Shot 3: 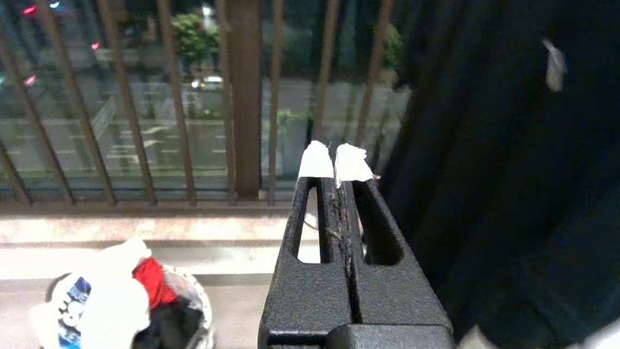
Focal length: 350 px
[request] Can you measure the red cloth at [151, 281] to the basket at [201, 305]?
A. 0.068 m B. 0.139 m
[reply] B
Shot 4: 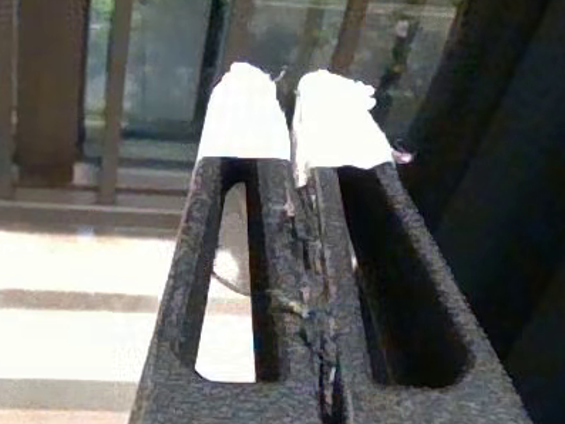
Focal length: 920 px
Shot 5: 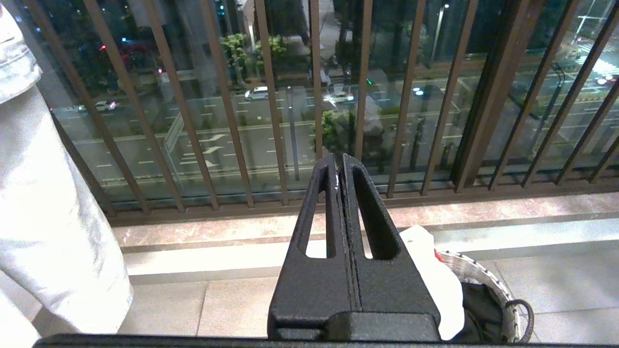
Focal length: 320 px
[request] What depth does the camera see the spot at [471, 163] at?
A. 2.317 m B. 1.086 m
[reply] B
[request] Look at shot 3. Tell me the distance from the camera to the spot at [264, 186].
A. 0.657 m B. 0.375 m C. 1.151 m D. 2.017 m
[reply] C
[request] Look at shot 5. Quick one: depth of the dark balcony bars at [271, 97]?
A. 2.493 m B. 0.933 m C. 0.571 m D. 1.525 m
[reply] B
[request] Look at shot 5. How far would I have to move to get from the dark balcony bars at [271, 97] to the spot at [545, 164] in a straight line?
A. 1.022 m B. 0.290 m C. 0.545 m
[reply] A
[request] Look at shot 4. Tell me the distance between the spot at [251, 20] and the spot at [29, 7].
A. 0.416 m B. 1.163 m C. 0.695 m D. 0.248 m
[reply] D
